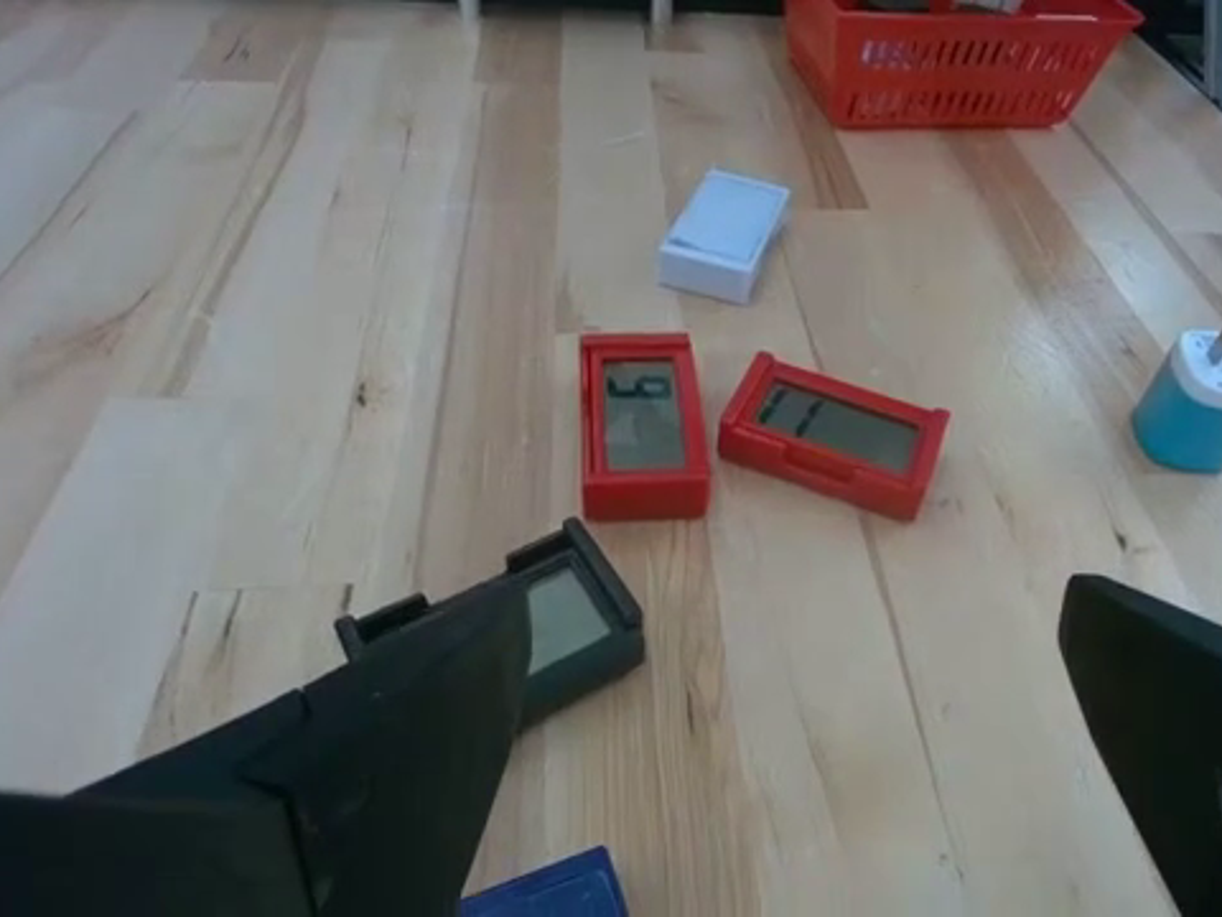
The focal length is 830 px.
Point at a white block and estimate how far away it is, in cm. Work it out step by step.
Position in the image: (711, 253)
Endpoints: (678, 216), (762, 252)
Size in pixels = sqrt((762 - 678)^2 + (252 - 216)^2) = 91 px
True size ≈ 3.5 cm
Distance = focal length * true size / size in pixels = 830 * 3.5 / 91 = 31.9 cm
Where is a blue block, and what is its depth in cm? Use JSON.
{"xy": [586, 874], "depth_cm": 16.0}
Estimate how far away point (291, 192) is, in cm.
32.5
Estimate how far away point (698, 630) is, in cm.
20.9
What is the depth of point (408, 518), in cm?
22.5
